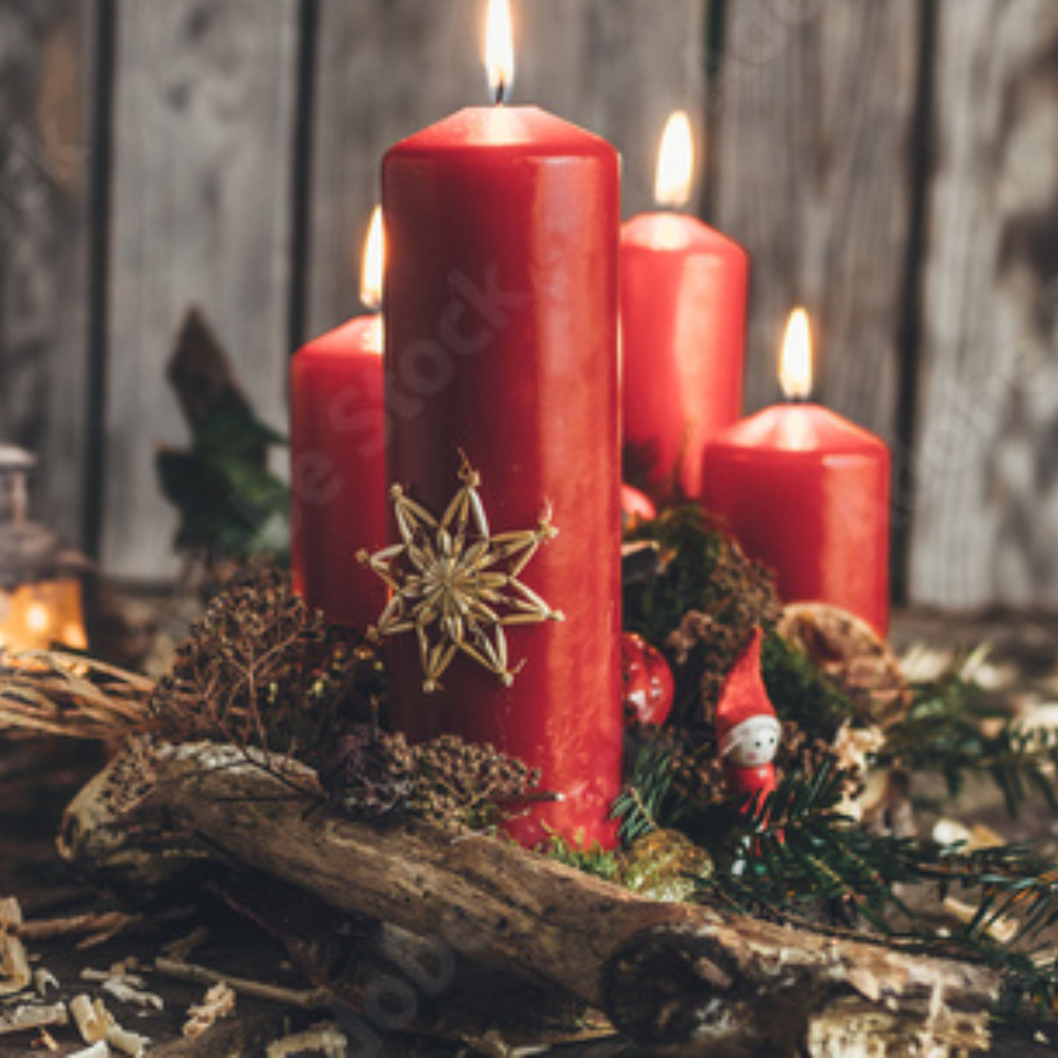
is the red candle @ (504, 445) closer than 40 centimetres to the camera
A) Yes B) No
B)
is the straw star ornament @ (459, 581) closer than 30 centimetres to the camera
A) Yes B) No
B)
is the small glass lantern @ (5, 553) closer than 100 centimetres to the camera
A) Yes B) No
A)
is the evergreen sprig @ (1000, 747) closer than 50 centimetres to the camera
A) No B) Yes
A)
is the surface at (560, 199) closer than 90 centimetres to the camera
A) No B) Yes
B)
